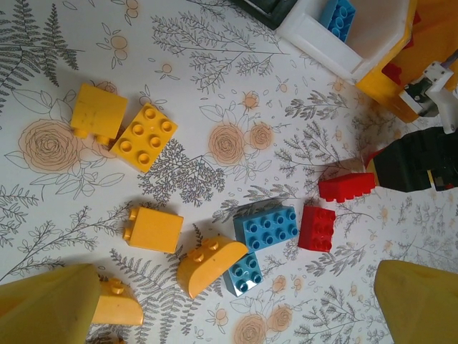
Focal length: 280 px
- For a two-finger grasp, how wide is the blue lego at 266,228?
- Best guess: 1.3 inches.
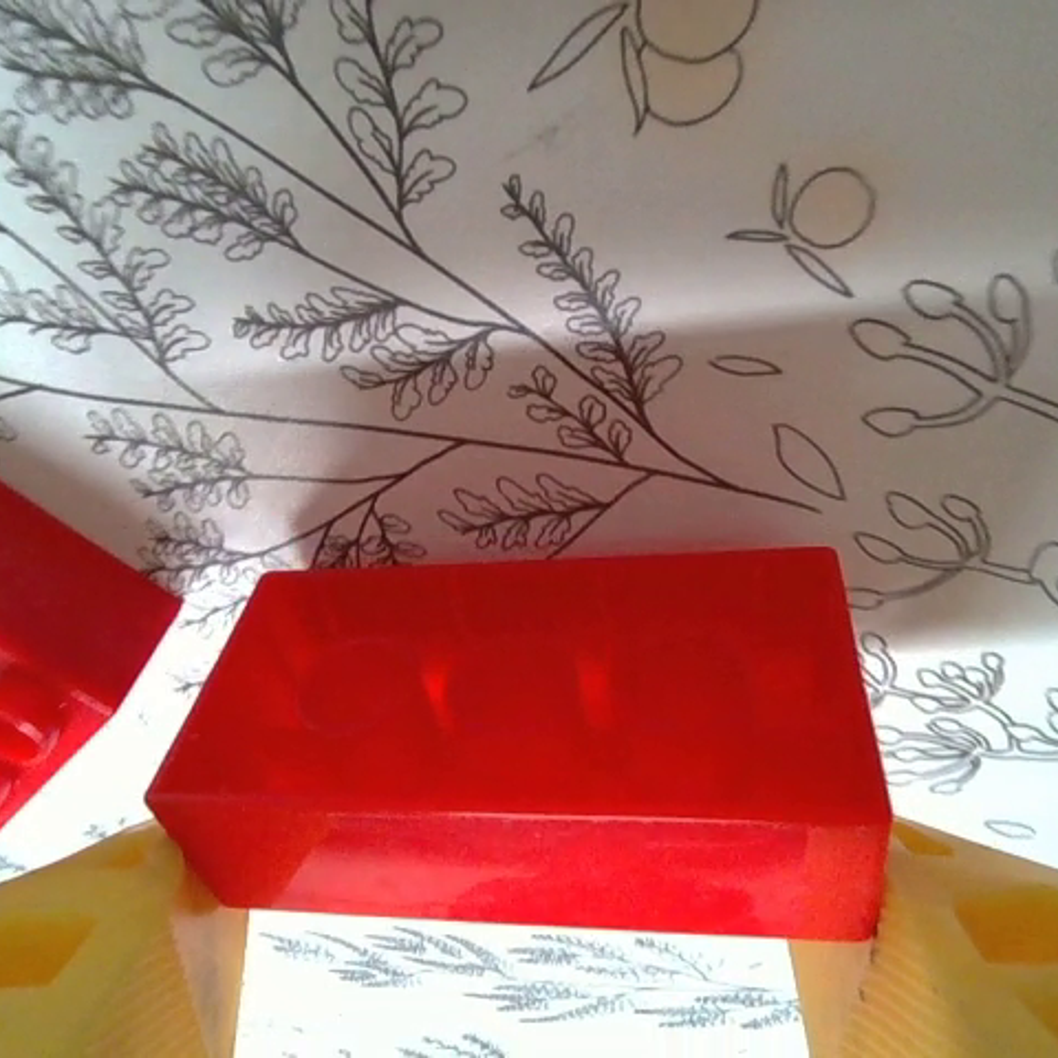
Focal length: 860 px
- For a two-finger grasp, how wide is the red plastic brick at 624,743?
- Best guess: 1.5 inches.
